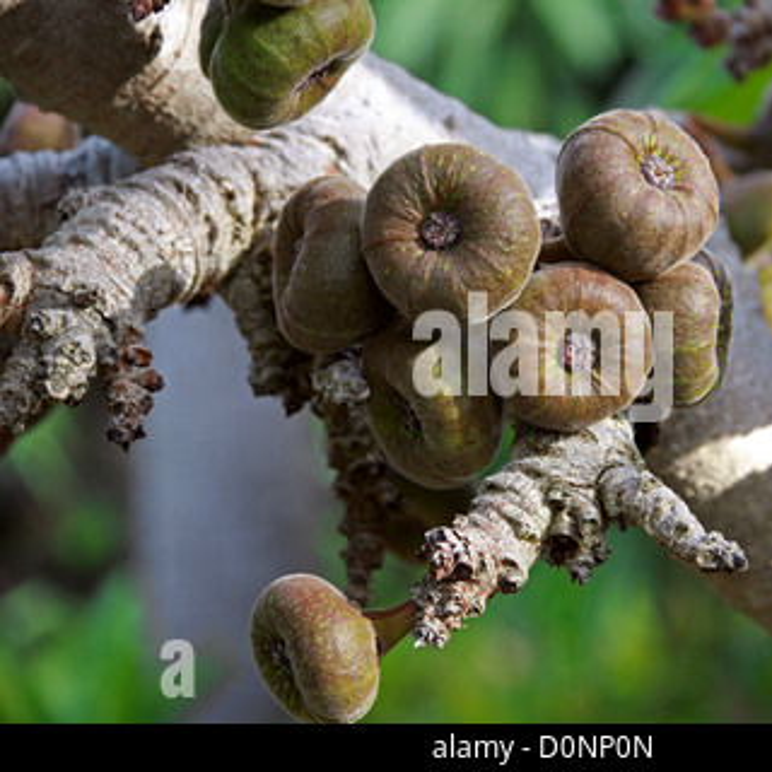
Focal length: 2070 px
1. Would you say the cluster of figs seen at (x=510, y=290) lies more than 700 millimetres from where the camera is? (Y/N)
N
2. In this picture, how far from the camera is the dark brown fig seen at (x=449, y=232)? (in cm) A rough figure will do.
Roughly 46 centimetres.
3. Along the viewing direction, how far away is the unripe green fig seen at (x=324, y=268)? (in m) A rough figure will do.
0.48 metres from the camera.
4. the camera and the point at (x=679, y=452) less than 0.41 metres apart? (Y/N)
N
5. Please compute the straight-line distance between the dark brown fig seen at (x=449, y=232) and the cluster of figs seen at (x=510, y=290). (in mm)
Somewhere around 19 millimetres.
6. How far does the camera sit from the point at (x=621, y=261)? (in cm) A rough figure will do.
About 47 centimetres from the camera.
